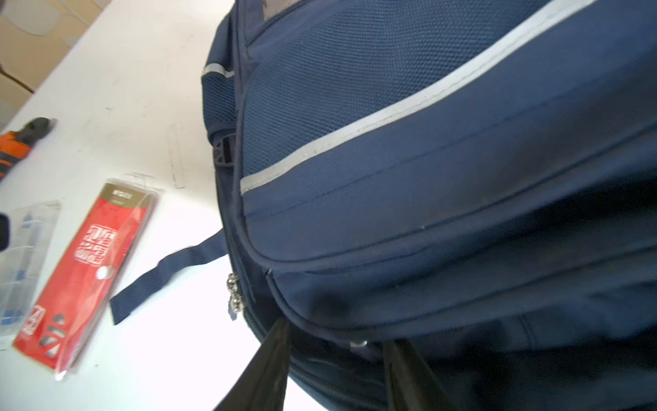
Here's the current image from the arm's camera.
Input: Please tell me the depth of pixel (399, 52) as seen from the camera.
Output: It's roughly 0.099 m from the lens.
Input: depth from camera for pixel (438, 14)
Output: Roughly 0.093 m.
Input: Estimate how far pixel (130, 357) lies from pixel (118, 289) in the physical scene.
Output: Best guess: 0.062 m.
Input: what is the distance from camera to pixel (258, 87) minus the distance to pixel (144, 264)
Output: About -0.086 m.
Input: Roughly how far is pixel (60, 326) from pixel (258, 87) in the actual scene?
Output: Around 0.285 m.
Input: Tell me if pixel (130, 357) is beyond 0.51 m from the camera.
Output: Nope
